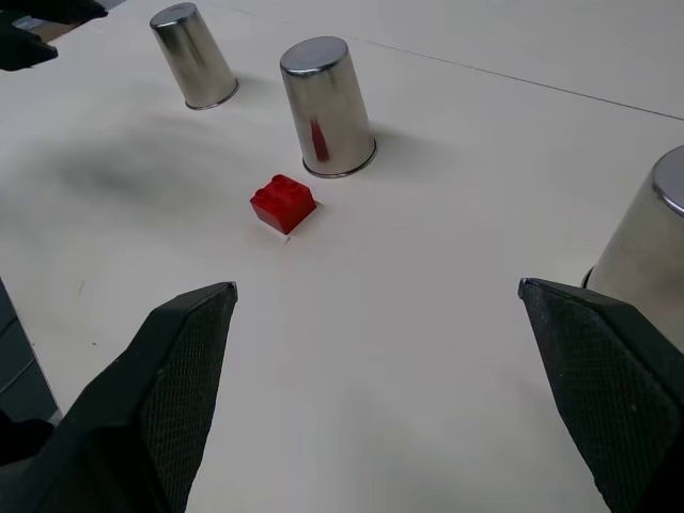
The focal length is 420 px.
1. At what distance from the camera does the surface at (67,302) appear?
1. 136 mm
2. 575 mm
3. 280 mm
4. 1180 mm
3
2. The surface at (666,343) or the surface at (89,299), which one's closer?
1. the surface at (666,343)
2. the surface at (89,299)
1
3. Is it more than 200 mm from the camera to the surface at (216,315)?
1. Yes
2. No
2
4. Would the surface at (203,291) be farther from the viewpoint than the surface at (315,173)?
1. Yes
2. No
2
